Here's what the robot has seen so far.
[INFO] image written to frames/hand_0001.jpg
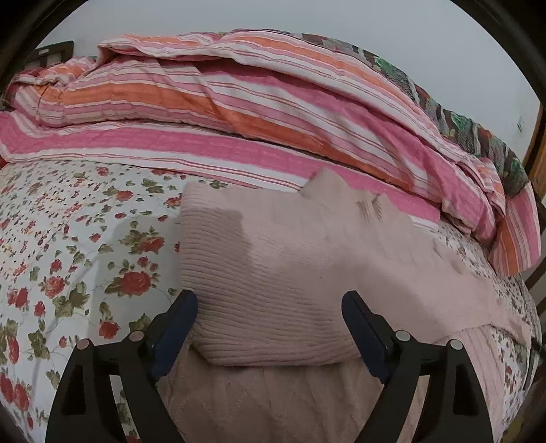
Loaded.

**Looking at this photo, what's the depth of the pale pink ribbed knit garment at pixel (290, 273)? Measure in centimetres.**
roughly 14.8 centimeters

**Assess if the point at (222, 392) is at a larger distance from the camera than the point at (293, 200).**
no

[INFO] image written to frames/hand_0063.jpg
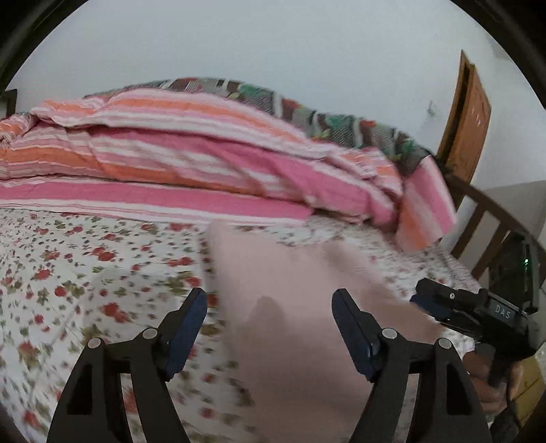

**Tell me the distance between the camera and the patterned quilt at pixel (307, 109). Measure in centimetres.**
roughly 55.6 centimeters

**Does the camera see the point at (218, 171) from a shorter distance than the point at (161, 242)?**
no

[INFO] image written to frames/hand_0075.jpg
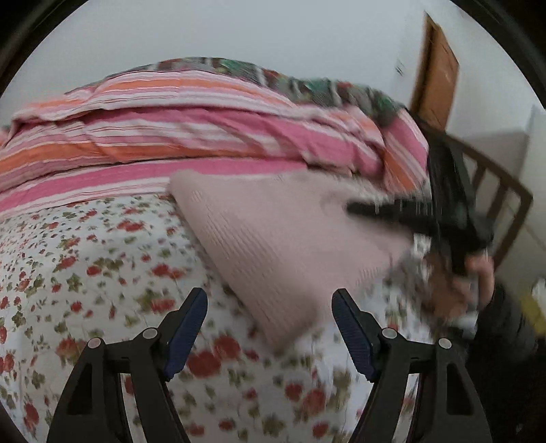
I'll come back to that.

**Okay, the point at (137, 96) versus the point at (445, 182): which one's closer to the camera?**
the point at (445, 182)

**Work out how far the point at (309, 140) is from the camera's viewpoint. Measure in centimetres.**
roughly 46.8 centimeters

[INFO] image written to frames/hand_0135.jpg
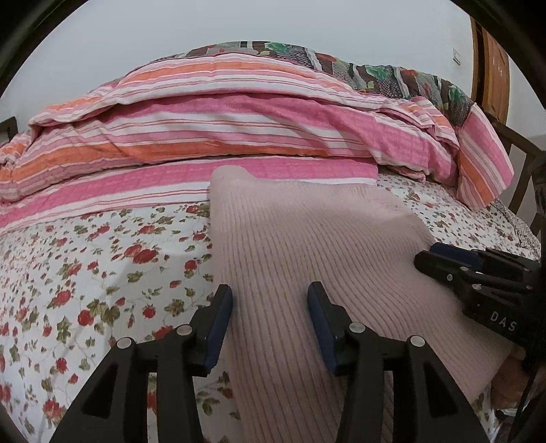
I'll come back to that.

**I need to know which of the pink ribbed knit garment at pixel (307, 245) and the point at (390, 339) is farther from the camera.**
the pink ribbed knit garment at pixel (307, 245)

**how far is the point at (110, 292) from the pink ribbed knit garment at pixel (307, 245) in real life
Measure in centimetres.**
roughly 16.9 centimeters

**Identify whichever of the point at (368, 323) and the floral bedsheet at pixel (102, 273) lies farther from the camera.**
the floral bedsheet at pixel (102, 273)

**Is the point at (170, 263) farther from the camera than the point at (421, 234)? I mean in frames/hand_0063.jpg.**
no

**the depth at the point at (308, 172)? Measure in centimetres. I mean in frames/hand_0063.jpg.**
roughly 44.2 centimeters

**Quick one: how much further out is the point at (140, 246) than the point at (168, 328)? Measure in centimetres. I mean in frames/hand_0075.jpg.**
roughly 13.3 centimeters

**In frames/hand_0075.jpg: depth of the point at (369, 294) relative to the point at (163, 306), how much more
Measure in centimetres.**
roughly 4.9 centimeters

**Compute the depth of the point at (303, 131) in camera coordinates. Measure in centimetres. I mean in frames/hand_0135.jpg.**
roughly 31.5 centimeters

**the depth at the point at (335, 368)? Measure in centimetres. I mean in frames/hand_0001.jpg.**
roughly 11.2 centimeters

